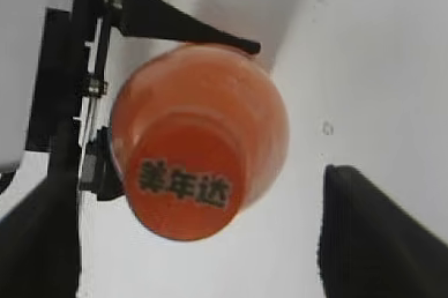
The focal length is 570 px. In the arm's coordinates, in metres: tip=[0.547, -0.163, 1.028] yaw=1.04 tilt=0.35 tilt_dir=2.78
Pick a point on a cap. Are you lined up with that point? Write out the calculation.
Cap: pixel (183, 179)
Going straight down, the gripper lands at: (201, 213)
Error right in the picture ≈ -0.005 m
Error up in the picture ≈ 0.008 m
Picture right, in the arm's axes = (cos(yaw), sin(yaw)) = (cos(1.04), sin(1.04)) = (0.506, 0.862)
Picture up, in the arm's axes = (-sin(yaw), cos(yaw)) = (-0.862, 0.506)
Move = error right × picture right + error up × picture up = -0.005 × (0.506, 0.862) + 0.008 × (-0.862, 0.506) = (-0.009, 0.000) m
Goal = tip + move = (0.547, -0.163) + (-0.009, 0.000) = (0.538, -0.163) m
Length of the move = √((-0.009)² + 0.000²) = 0.009 m
Lined up (within 0.02 m)? 0.009 < 0.02, so yes
